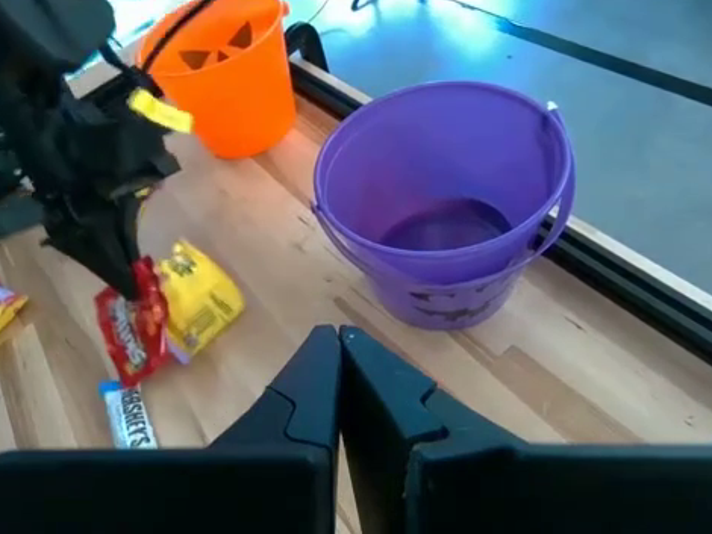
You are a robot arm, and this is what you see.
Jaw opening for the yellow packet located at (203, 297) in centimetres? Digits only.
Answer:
7.4
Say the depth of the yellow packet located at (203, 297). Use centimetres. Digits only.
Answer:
39.2
